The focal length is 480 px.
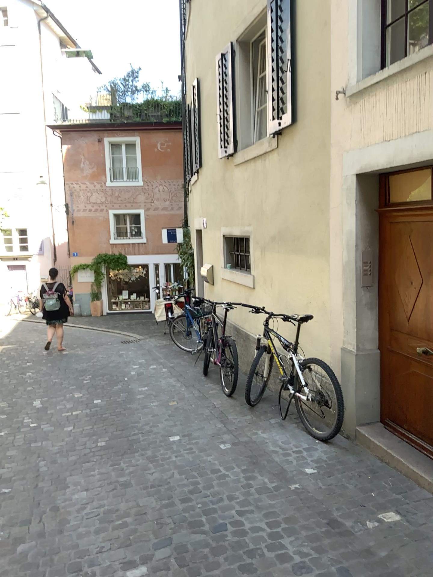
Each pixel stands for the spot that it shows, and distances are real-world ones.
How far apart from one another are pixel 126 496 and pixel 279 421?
1.71m

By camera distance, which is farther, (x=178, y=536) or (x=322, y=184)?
(x=322, y=184)

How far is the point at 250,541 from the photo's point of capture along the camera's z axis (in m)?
2.61

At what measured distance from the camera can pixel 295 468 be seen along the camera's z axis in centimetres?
344

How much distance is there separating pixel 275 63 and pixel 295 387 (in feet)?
10.3

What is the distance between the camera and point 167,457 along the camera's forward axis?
381 centimetres

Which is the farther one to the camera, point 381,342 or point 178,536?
point 381,342

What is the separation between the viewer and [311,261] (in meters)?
4.36

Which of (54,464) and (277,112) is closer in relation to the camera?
(54,464)

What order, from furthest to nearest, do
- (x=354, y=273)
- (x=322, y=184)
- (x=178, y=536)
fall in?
1. (x=322, y=184)
2. (x=354, y=273)
3. (x=178, y=536)

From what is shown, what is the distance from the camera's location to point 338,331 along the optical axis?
12.8ft

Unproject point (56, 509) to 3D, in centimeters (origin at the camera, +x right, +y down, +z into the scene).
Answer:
(-105, 145, 313)

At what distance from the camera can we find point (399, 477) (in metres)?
3.15

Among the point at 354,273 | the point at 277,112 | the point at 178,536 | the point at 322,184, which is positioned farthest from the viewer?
the point at 277,112

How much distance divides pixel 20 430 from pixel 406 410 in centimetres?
348

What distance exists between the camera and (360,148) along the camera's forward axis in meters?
3.42

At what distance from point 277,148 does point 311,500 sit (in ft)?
11.1

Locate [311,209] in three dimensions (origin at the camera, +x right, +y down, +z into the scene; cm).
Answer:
(84, -69, 430)

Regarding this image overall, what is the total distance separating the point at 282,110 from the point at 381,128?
170 cm

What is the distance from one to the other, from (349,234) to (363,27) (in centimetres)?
151

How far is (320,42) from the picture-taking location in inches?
161

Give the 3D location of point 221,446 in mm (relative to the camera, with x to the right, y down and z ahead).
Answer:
(30, 1311, 3951)

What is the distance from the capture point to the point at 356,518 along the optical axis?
2742 millimetres
